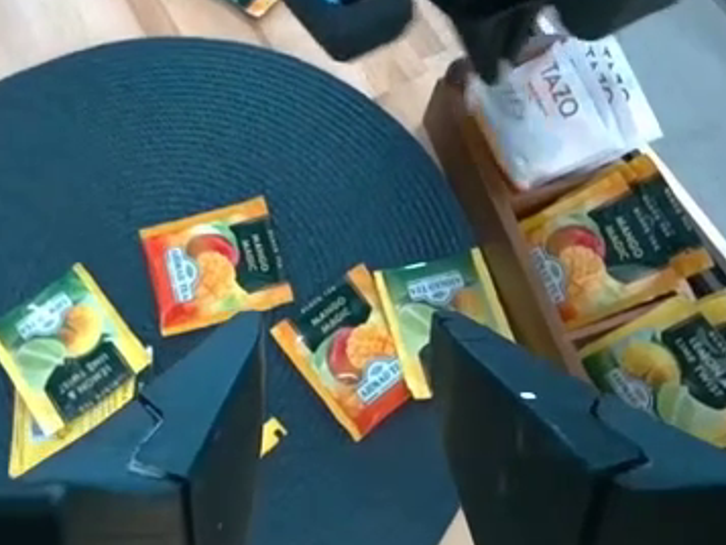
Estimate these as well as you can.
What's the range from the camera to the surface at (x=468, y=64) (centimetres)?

approx. 35.6 cm

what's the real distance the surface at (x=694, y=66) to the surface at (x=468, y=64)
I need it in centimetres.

approx. 134.8 cm

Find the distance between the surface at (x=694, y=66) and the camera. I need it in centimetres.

approx. 148.2 cm

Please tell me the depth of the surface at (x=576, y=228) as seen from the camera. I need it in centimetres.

approx. 36.5 cm

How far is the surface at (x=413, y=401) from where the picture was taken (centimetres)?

approx. 37.1 cm

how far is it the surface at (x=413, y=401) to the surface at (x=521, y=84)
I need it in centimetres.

approx. 18.0 cm

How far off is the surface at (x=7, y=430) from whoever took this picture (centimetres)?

approx. 34.0 cm

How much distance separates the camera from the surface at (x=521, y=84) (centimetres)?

approx. 35.6 cm

